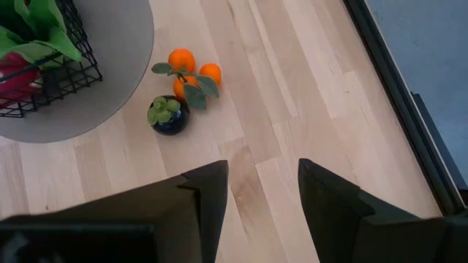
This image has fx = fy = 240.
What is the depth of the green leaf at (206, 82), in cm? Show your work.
Physical size ~ 3.6 cm
Edges: (202, 75), (214, 97)
Apparent size = sqrt((214 - 202)**2 + (97 - 75)**2) = 25 px
Depth = focal length * physical size / apparent size = 240 * 3.6 / 25 = 34.6 cm
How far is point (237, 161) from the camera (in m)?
0.38
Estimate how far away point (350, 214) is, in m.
0.06
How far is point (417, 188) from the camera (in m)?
0.36
